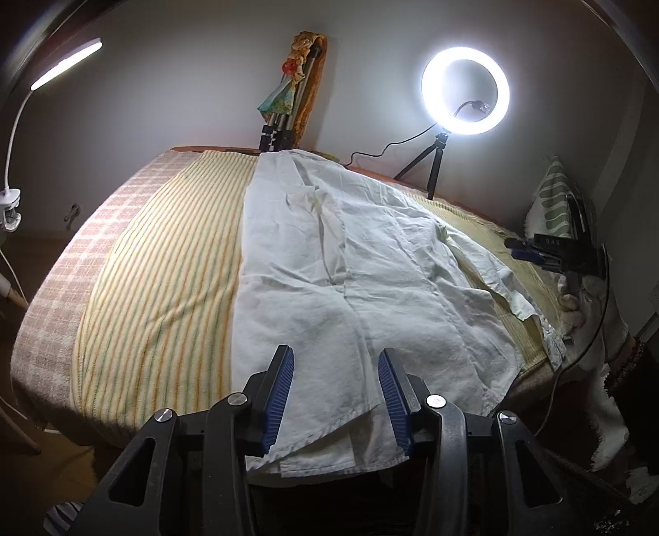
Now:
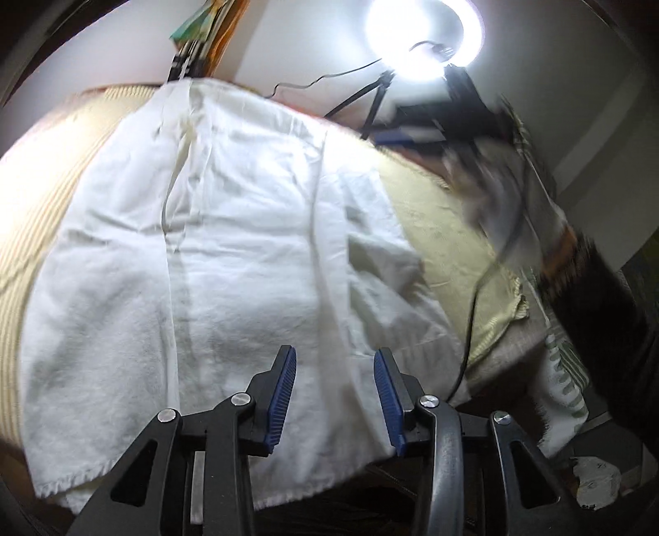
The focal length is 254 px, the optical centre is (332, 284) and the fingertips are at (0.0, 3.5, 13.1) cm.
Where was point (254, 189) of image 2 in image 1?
[376, 253]
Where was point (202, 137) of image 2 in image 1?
[334, 213]
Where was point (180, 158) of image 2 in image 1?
[320, 228]
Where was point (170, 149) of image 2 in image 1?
[311, 220]
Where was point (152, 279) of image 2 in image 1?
[347, 313]
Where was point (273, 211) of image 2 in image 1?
[395, 269]
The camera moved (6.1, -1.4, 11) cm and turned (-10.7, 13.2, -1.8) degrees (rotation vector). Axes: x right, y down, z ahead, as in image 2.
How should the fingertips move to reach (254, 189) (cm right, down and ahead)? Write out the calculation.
Match in image 1: (376, 253)
Lens distortion: too large to triangulate
Estimated depth ~ 22.3 cm
Right of the camera ~ -7.4 cm
Down from the camera ~ -9.1 cm
From the fingertips = (right, down, depth) - fingertips = (-7.4, -9.1, 22.3) - (0.0, 3.5, 13.1) = (-7.4, -12.6, 9.2) cm
Would closing now pinch that exact spot? no
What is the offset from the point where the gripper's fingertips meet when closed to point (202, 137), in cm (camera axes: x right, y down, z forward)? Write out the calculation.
Match in image 1: (334, 213)
Lens distortion: too large to triangulate
Estimated depth ~ 21.1 cm
Right of the camera ~ -13.8 cm
Down from the camera ~ -15.6 cm
From the fingertips = (right, down, depth) - fingertips = (-13.8, -15.6, 21.1) - (0.0, 3.5, 13.1) = (-13.8, -19.1, 8.0) cm
Would closing now pinch that exact spot? no
